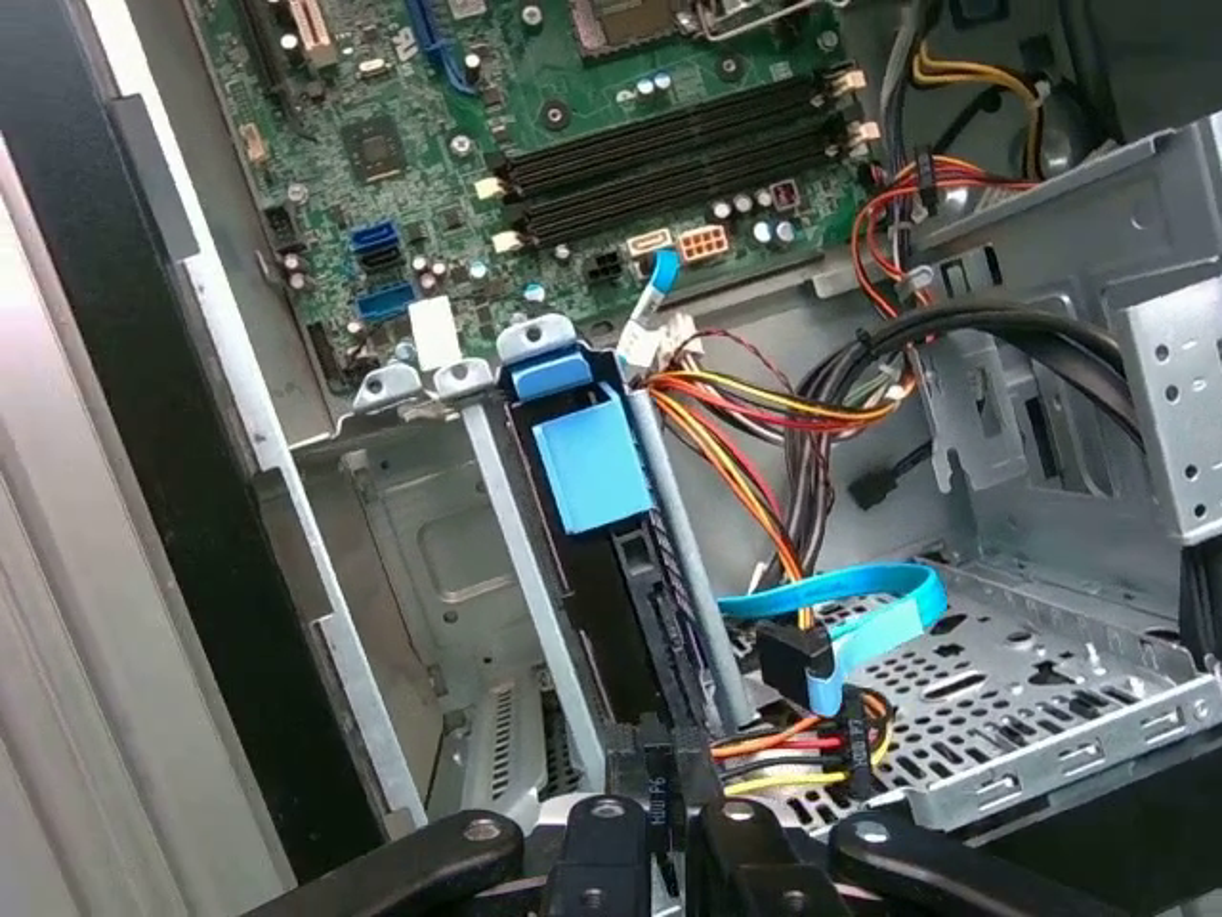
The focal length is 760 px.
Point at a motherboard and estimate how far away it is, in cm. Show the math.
Position in the image: (499, 157)
Edges: (259, 197), (857, 73)
Apparent span = √((857 - 259)² + (197 - 73)²) = 611 px
Real span ≈ 23.7 cm
Distance from the camera = focal length × real span / apparent span = 760 × 23.7 / 611 = 29.5 cm
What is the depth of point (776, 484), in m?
0.33
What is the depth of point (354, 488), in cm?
30.8
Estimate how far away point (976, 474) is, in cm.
28.5
